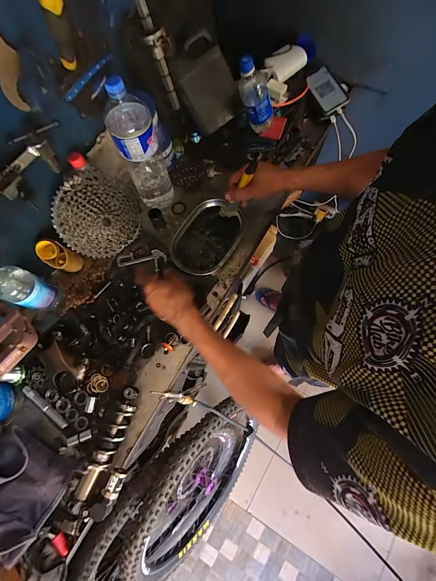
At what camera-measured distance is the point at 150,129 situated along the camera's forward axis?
51.4cm

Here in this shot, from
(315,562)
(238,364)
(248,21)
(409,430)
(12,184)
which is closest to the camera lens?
(409,430)

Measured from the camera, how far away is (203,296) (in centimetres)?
63.4

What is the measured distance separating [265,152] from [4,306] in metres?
0.652

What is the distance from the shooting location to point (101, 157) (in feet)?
2.215

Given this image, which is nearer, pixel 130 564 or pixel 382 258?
pixel 382 258

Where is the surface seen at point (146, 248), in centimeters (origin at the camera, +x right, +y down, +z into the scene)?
(-18.7, -11.0, 69.2)

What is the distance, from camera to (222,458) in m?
1.136

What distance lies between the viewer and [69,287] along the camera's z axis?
653 mm

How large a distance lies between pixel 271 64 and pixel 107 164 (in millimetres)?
501

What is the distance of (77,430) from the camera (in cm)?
56.7

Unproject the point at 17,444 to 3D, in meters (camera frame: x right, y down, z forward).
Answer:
(-0.405, 0.312, 0.535)

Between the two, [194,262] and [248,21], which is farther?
[248,21]

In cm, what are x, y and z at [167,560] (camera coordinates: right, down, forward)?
(-17.8, 95.0, 93.0)

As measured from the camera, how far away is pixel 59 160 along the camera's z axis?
554 millimetres

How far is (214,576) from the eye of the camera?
1.143 m

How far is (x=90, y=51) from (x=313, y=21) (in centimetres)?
56.6

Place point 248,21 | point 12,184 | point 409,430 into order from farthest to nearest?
point 248,21 > point 12,184 > point 409,430

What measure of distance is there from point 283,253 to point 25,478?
4.484 ft

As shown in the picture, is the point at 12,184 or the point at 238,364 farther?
the point at 12,184

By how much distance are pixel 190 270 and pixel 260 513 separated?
4.066 feet

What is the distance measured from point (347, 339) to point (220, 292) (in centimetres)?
39.3

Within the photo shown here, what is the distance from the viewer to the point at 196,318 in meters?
0.440
